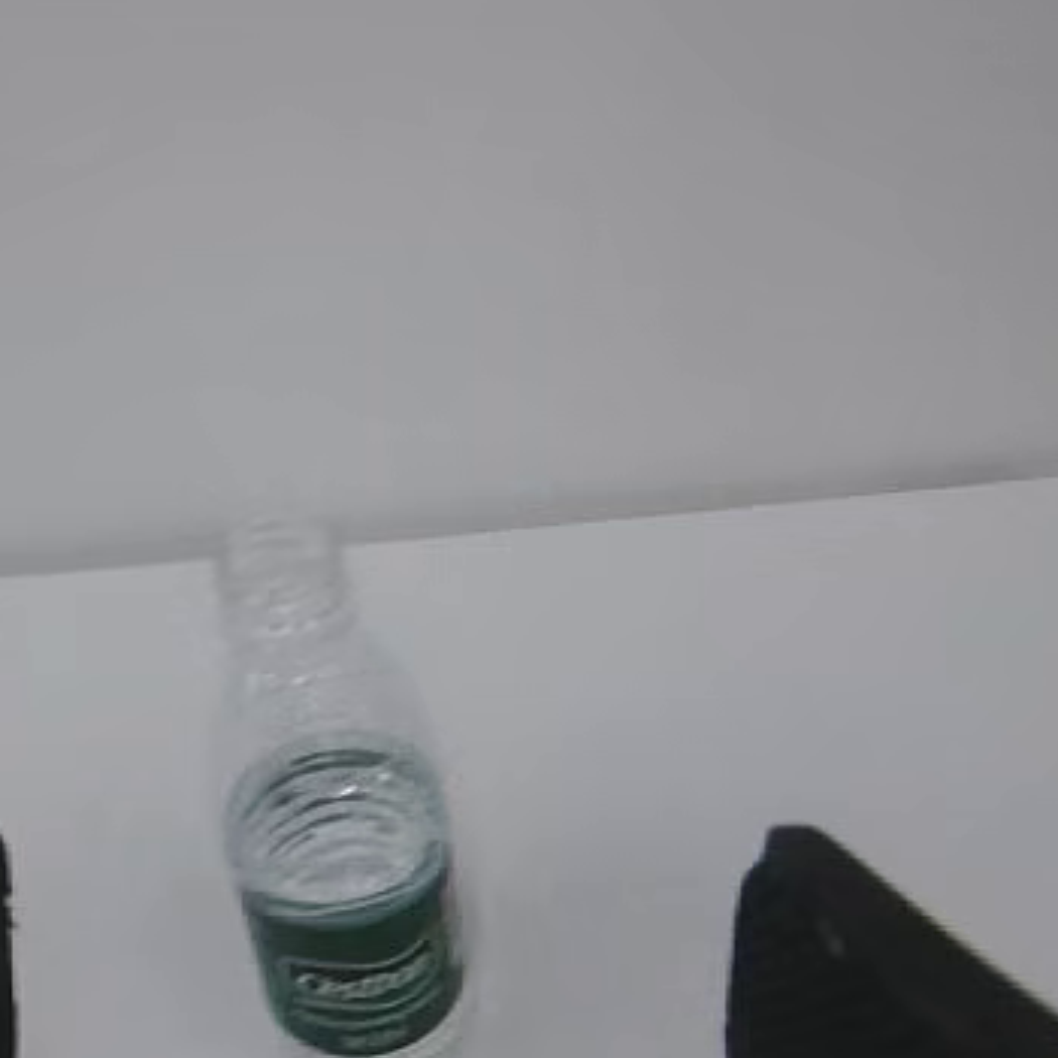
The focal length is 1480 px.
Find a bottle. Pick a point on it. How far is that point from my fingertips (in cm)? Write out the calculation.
Where the fingertips would meet: at (358, 883), depth ≈ 12.1 cm
Bottle: at (340, 881), depth ≈ 36.8 cm
Forward = object depth − fingertip depth = 36.8 − 12.1 = 24.7 cm
Right of the fingertips ≈ -0.7 cm
Down from the fingertips ≈ 5.1 cm
Straight-line distance = √(forward² + right² + down²) = √(24.7² + (-0.7)² + 5.1²) = 25.2 cm
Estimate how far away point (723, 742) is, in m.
0.514
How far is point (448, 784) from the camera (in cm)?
51.4
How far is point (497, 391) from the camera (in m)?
0.605
